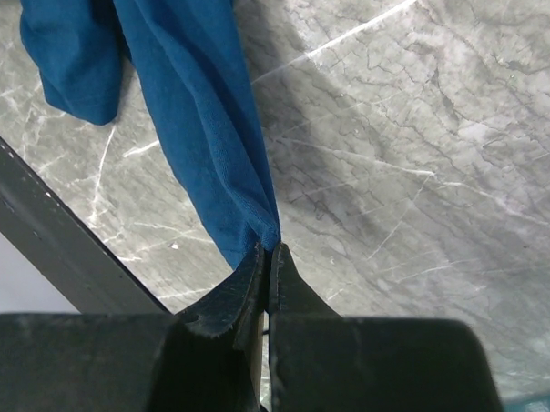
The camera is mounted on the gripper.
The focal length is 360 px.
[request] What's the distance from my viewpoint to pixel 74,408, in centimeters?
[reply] 2.9 cm or so.
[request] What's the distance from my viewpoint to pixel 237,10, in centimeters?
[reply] 19.9 cm or so.
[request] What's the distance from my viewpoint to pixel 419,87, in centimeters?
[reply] 17.6 cm or so.
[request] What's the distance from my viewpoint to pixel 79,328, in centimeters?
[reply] 3.3 cm or so.
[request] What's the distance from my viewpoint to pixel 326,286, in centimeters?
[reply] 25.2 cm or so.
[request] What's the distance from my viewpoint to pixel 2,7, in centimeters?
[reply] 27.5 cm or so.
